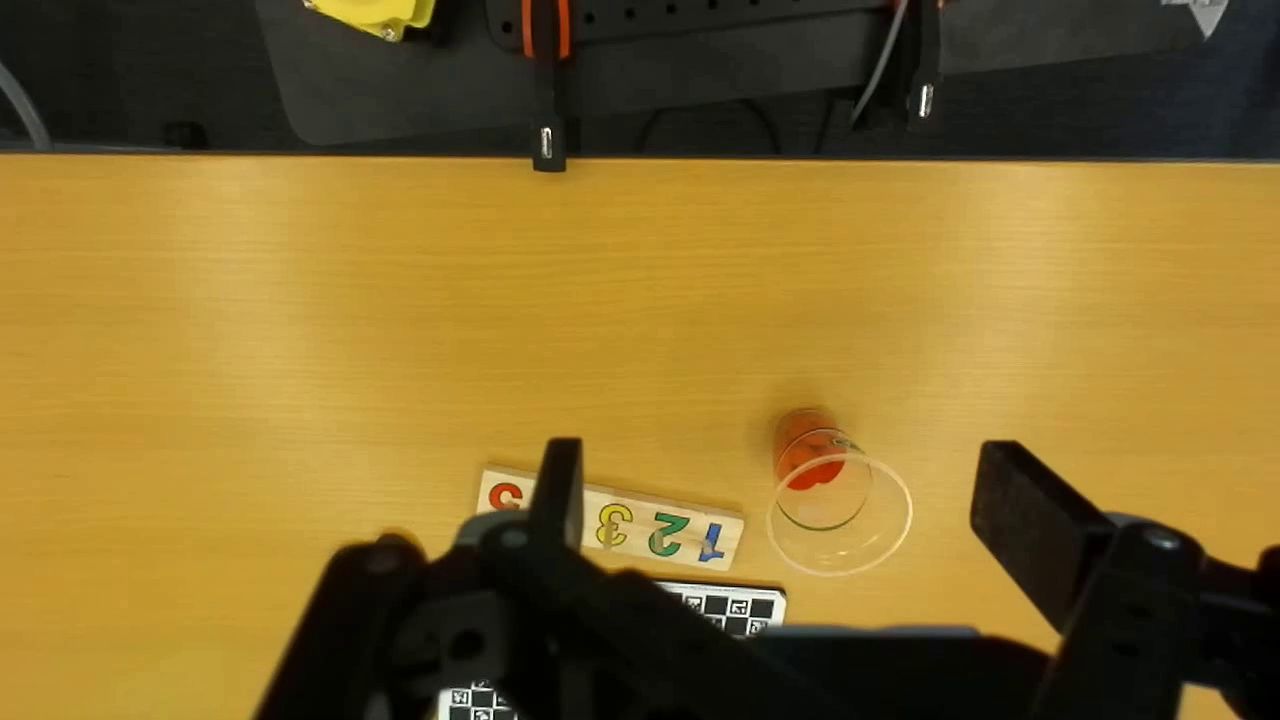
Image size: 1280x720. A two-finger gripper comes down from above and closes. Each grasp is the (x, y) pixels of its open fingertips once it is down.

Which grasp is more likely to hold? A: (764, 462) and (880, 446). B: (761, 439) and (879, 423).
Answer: A

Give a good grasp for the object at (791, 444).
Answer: [[760, 473], [870, 427]]

